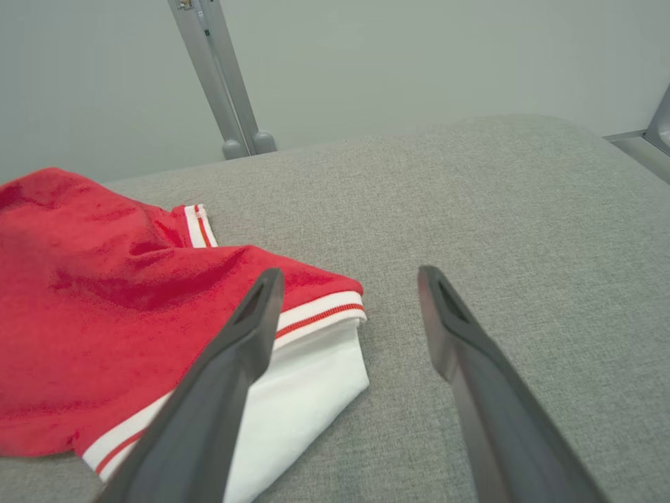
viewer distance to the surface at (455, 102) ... 27.1 inches
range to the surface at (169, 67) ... 22.3 inches
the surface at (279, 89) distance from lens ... 24.2 inches
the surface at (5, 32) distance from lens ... 19.1 inches
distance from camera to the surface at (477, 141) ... 13.7 inches
